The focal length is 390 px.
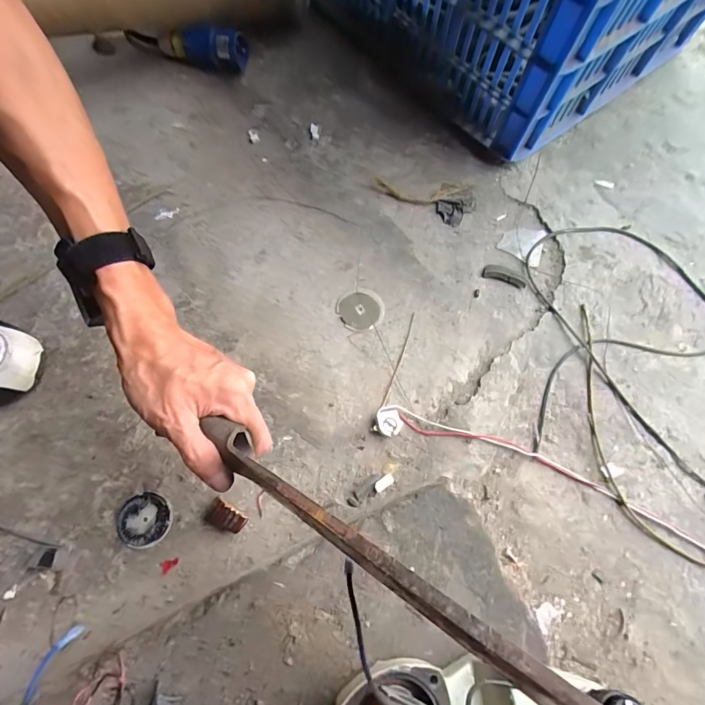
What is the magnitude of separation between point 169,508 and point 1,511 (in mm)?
169

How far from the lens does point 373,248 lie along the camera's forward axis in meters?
0.50

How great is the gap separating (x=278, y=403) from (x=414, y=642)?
251mm

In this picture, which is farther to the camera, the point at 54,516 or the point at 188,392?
the point at 54,516

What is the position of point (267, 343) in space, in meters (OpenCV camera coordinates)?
(-0.099, -0.011, 0.455)

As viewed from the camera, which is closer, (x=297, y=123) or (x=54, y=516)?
(x=54, y=516)

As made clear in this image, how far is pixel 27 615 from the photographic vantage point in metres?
0.36

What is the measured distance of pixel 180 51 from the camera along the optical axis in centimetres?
57.4

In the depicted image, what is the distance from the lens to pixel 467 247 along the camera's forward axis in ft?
1.67

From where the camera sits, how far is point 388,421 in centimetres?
41.7

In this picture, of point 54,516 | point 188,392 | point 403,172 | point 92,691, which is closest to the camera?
point 188,392

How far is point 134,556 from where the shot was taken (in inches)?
15.08

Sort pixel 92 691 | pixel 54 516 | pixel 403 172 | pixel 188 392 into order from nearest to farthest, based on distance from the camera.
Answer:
pixel 188 392, pixel 92 691, pixel 54 516, pixel 403 172

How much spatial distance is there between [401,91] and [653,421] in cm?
55.3

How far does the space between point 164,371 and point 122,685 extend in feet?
0.84

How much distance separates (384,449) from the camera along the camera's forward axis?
42.1 centimetres

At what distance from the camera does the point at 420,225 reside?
513mm

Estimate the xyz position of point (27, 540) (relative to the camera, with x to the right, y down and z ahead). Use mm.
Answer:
(-320, 184, 384)

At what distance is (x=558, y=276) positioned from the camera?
49.8cm

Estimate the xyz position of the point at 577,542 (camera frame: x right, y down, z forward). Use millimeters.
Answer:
(228, 193, 399)

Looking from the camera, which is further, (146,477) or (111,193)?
(146,477)

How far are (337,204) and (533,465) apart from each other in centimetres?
39.3

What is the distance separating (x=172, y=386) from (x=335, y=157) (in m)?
0.42
